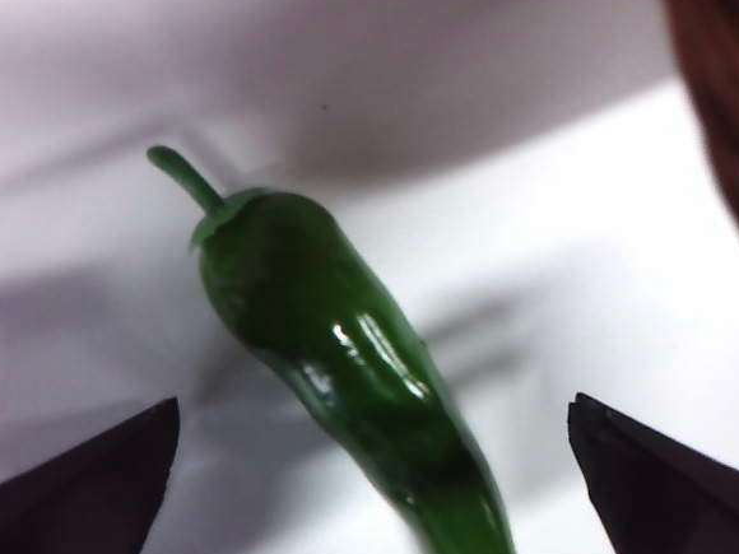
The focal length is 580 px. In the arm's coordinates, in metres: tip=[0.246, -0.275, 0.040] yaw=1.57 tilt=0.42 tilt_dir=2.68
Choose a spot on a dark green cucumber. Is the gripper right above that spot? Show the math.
Dark green cucumber: at (340, 363)
Spot straight below the gripper: (376, 415)
Offset right in the picture ~ -0.010 m
Offset up in the picture ~ 0.013 m
Picture right, in the arm's axes = (cos(yaw), sin(yaw)) = (cos(1.57), sin(1.57)) = (0.001, 1.000)
Picture up, in the arm's axes = (-sin(yaw), cos(yaw)) = (-1.000, 0.001)
Move = offset right * picture right + offset up * picture up = -0.010 * (0.001, 1.000) + 0.013 * (-1.000, 0.001) = (-0.013, -0.010) m
New position = tip + move = (0.246, -0.275) + (-0.013, -0.010) = (0.233, -0.285) m
Length of the move = sqrt((-0.013)**2 + (-0.010)**2) = 0.016 m
Lined up (within 0.02 m)? 0.016 < 0.02, so yes
